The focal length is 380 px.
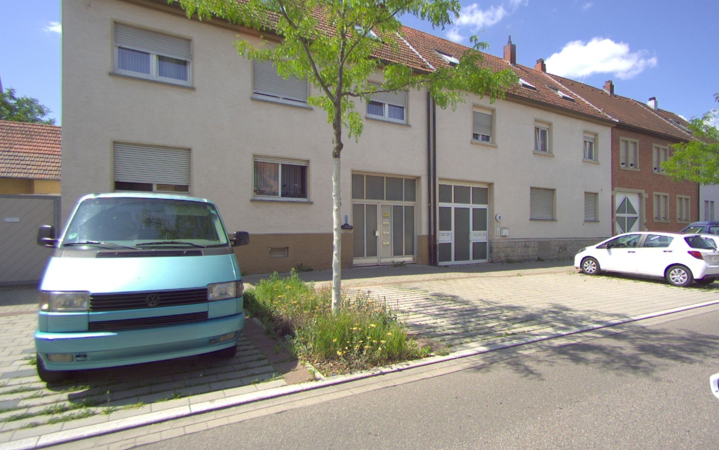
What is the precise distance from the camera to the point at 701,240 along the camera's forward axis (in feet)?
37.0

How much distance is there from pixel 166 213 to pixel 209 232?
0.87 metres

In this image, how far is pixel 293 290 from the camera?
21.6 feet

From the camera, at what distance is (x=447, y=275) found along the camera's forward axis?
11191 mm

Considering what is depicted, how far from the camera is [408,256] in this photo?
46.9 feet

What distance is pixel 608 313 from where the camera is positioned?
700 centimetres

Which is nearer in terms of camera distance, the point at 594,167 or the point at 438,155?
the point at 438,155

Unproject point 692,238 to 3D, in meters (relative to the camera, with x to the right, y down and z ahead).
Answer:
(10.13, 0.38, 11.51)

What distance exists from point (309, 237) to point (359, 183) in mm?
2731

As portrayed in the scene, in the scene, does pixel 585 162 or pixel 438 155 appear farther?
pixel 585 162

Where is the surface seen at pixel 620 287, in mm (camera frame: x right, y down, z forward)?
(6947, 1588, 10054)

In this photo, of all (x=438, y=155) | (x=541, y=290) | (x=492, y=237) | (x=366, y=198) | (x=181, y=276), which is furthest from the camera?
(x=492, y=237)

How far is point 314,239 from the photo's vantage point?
1200 cm

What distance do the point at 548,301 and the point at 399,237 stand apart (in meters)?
6.78

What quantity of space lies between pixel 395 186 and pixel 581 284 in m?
6.68

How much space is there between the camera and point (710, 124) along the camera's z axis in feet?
48.0

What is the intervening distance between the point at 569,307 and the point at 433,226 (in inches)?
290

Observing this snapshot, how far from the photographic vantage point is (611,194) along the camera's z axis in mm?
21459

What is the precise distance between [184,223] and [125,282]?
191 cm

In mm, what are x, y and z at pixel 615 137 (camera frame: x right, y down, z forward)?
(14730, -4799, 21823)

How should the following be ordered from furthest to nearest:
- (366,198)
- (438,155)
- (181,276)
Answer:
(438,155), (366,198), (181,276)

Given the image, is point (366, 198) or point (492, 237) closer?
point (366, 198)

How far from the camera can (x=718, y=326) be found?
612cm
